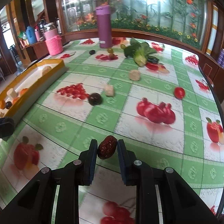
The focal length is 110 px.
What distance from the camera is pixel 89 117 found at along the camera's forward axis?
0.196 metres

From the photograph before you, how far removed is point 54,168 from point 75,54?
0.449 metres

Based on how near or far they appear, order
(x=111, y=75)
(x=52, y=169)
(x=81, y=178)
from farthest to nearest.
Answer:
(x=111, y=75) > (x=52, y=169) > (x=81, y=178)

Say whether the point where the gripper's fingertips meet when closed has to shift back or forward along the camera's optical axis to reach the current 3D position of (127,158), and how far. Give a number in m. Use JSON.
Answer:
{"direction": "back", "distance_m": 0.044}

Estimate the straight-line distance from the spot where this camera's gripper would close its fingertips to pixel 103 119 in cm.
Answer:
7.1

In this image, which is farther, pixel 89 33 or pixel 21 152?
pixel 89 33

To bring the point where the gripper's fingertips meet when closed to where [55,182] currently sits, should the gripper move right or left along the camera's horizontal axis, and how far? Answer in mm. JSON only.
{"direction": "left", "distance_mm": 37}

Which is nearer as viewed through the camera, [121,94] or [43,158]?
[43,158]

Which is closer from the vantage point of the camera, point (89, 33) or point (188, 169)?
point (188, 169)

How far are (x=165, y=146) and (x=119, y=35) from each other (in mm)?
1216

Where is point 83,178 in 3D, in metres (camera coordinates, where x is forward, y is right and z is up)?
(0.063, -0.020, -0.048)

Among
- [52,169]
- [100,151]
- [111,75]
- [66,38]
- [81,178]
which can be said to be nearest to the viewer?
[81,178]

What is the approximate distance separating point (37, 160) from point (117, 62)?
353 millimetres

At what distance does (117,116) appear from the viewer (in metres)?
0.198

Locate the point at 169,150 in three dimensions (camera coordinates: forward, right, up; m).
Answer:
(0.154, 0.098, -0.065)

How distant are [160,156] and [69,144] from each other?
154 mm

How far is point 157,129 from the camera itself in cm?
18.0

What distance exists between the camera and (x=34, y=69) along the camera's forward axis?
1.085 ft

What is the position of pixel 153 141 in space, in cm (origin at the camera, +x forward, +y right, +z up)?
(16.6, 7.1, -4.9)

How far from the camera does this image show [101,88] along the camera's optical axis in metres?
0.246

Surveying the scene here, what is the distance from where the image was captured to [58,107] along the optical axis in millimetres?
213

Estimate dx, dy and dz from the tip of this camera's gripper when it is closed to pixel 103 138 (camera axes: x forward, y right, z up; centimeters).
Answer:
(4.3, -0.7, -0.3)

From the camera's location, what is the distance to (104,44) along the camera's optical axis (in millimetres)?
415

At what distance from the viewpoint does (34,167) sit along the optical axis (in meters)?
0.130

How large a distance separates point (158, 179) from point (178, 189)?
0.020 m

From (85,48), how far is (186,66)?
0.484 meters

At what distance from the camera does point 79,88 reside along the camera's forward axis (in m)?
0.249
